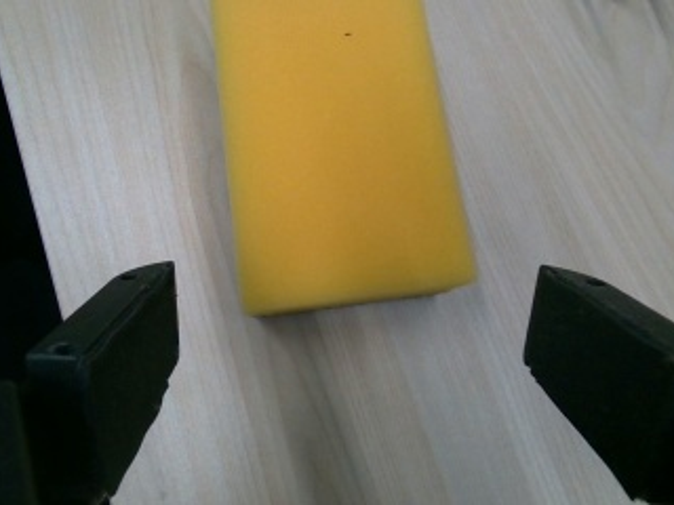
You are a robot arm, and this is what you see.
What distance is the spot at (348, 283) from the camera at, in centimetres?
13.1cm
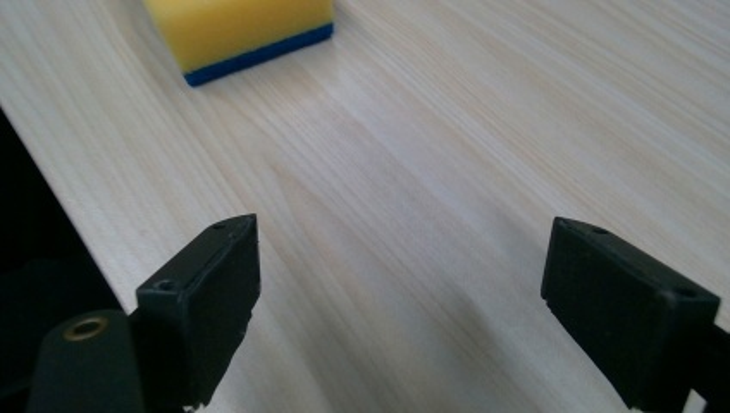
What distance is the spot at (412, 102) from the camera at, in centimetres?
16.1cm
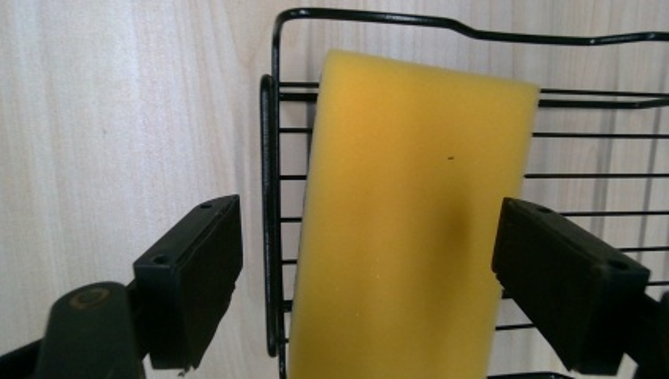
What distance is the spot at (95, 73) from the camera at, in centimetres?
15.4cm
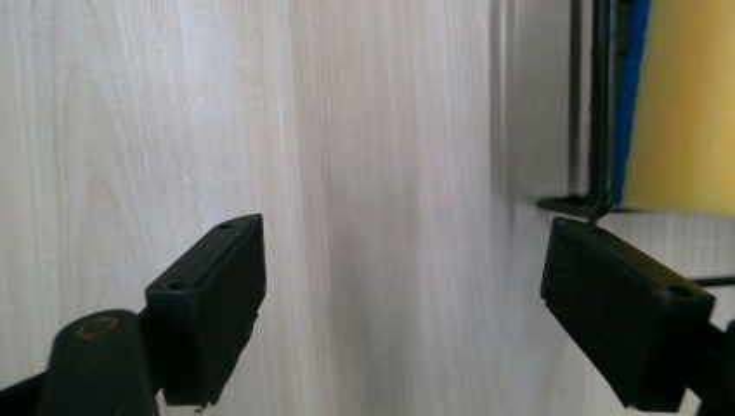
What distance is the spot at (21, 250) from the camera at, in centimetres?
14.5cm
